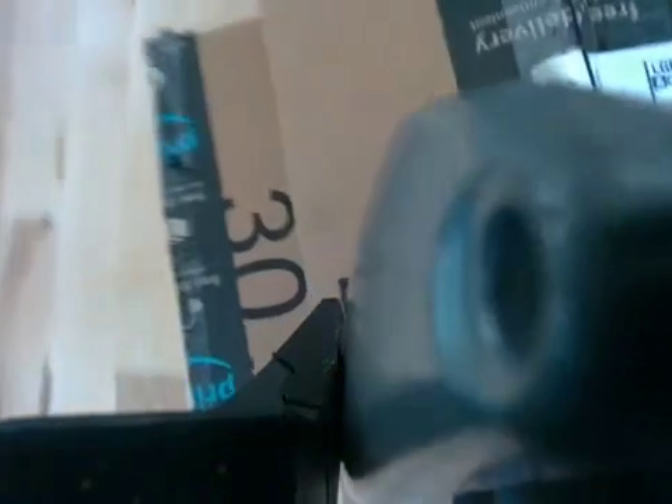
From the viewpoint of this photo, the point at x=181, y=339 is 11 inches away.
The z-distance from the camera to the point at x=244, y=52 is 11 inches.
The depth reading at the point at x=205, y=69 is 11 inches.
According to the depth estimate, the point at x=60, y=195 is 12 inches from the camera.
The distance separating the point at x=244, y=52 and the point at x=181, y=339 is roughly 7 inches.
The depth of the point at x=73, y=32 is 13 inches.
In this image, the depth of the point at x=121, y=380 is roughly 11 inches.
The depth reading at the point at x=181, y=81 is 11 inches.
